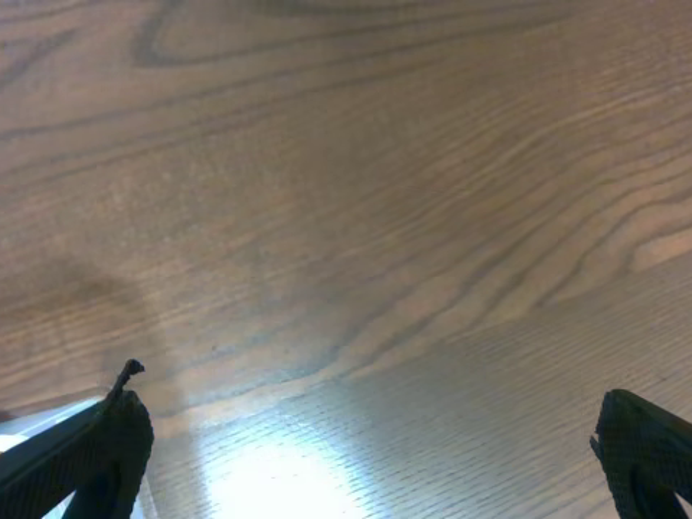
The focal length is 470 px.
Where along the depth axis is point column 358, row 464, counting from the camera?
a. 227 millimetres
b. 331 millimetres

b

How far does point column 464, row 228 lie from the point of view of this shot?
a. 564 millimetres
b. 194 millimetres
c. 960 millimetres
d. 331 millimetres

d

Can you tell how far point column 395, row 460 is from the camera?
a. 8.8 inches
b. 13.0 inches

b

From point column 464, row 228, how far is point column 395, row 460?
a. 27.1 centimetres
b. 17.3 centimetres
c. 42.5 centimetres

b

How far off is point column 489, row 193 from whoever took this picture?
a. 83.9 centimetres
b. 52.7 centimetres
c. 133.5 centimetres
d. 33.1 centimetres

d

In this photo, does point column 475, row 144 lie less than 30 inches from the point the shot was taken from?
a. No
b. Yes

b

